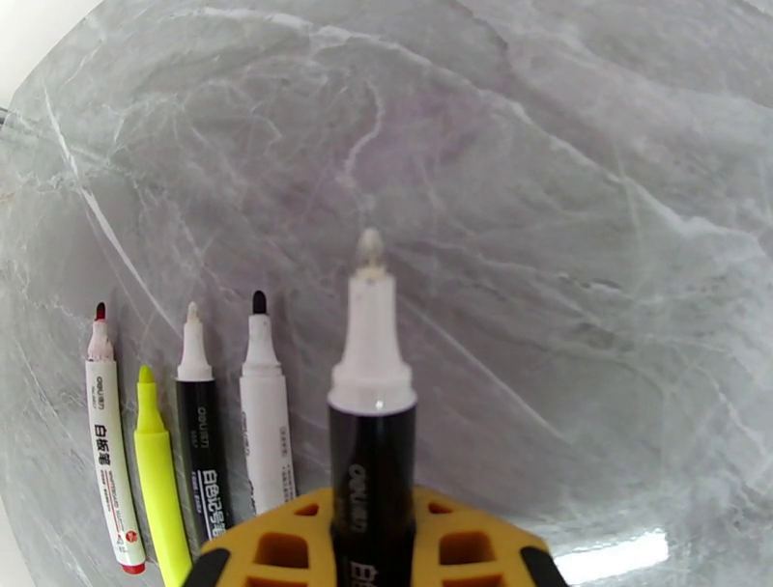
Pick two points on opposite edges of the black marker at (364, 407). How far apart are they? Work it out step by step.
True size ≈ 1.3 cm
Edge pixels: (329, 407), (415, 407)
Size in the image = 415 - 329 = 86 px
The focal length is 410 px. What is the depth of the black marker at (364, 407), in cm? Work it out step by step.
Distance from the camera = focal length * true size / size in the image = 410 * 1.3 / 86 = 6.2 cm
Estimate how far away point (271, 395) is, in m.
0.117
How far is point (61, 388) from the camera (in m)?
0.164
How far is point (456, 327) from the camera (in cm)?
11.5
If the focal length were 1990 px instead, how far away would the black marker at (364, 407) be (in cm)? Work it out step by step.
Distance from the camera = focal length * true size / size in the image = 1990 * 1.3 / 86 = 30.1 cm
